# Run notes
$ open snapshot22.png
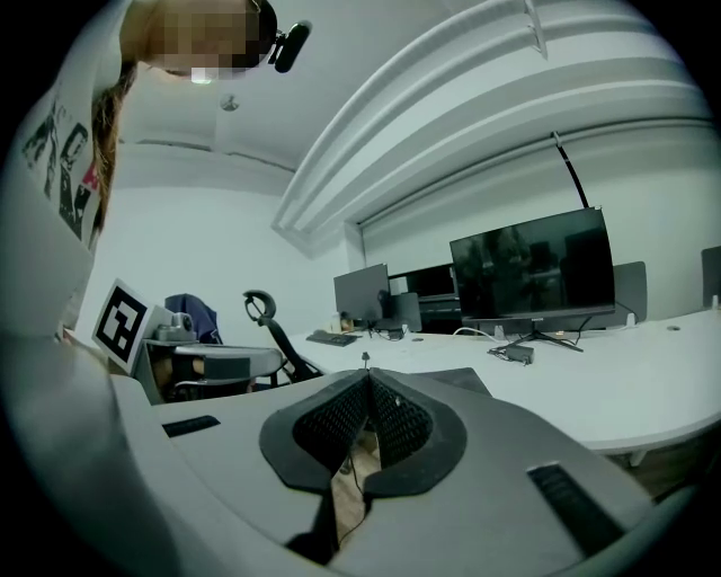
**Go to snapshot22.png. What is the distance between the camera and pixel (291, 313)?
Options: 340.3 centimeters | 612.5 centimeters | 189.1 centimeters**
189.1 centimeters

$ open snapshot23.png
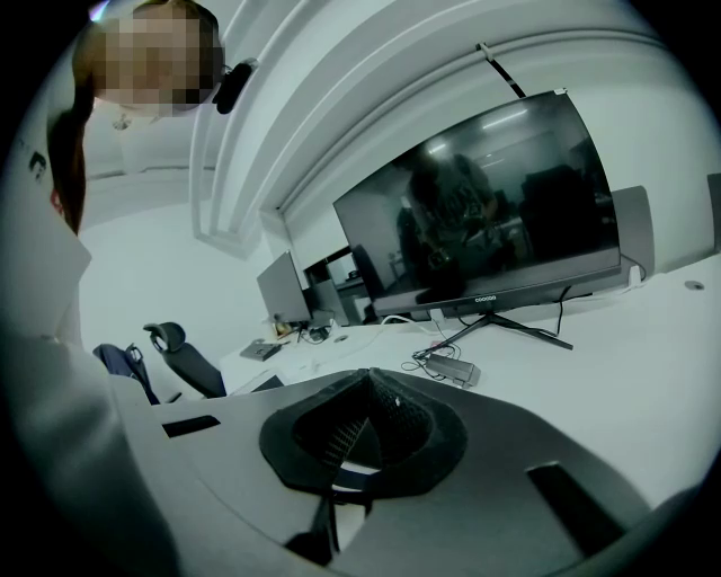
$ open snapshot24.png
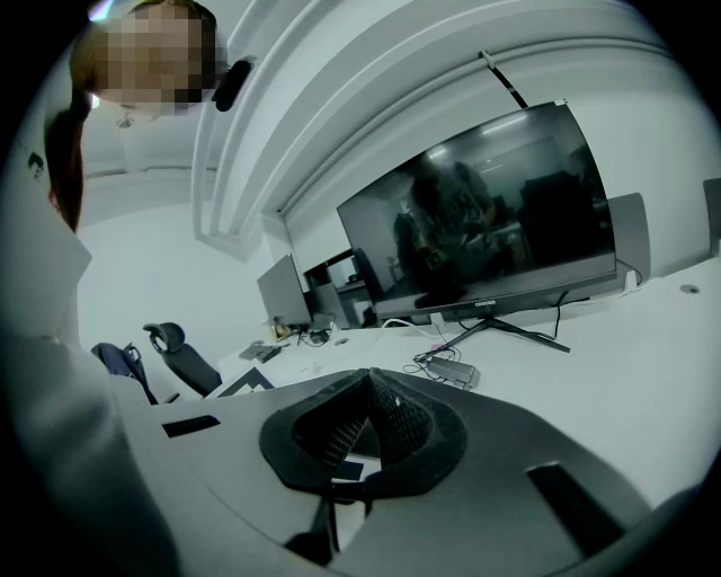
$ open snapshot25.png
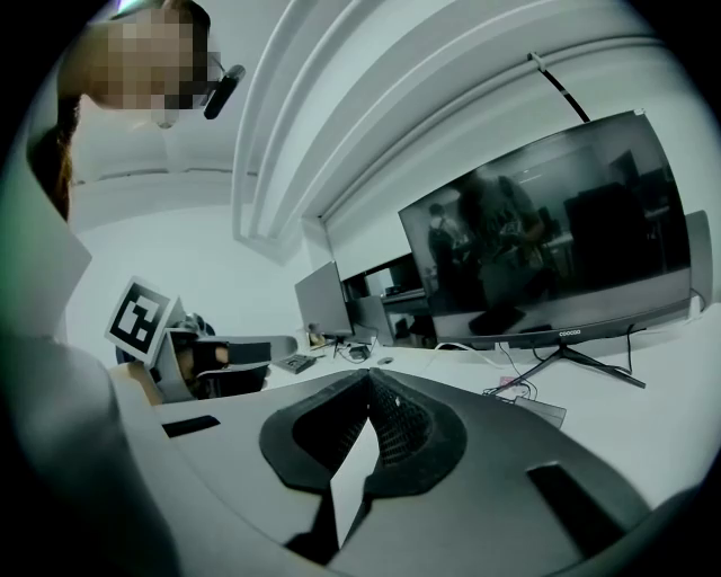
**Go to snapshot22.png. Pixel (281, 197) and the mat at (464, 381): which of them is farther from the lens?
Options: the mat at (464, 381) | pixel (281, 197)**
pixel (281, 197)

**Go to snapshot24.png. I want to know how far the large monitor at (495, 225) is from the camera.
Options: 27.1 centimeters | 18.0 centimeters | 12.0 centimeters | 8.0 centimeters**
27.1 centimeters

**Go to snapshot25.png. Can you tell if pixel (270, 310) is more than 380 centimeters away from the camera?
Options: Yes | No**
No

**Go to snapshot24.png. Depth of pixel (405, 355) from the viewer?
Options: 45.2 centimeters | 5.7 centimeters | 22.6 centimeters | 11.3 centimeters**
45.2 centimeters

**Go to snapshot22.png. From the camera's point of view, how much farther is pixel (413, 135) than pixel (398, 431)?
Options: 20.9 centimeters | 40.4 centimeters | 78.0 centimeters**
78.0 centimeters

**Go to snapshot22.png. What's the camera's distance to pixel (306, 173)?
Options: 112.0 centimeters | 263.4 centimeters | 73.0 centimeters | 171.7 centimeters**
112.0 centimeters

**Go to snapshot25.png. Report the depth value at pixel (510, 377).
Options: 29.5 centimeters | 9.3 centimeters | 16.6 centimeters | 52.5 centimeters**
29.5 centimeters

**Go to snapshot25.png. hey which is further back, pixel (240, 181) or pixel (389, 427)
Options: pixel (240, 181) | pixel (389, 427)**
pixel (240, 181)

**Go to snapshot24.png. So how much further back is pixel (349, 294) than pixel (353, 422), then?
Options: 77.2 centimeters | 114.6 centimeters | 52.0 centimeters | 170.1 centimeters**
114.6 centimeters

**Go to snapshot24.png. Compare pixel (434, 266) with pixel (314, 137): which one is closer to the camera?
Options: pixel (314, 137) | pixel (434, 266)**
pixel (434, 266)

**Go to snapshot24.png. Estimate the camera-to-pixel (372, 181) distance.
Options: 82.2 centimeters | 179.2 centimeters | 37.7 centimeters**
82.2 centimeters

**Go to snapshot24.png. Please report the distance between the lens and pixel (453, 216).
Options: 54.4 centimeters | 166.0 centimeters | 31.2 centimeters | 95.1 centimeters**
31.2 centimeters

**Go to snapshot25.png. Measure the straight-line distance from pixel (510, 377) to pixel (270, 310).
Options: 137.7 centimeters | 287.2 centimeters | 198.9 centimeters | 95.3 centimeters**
198.9 centimeters

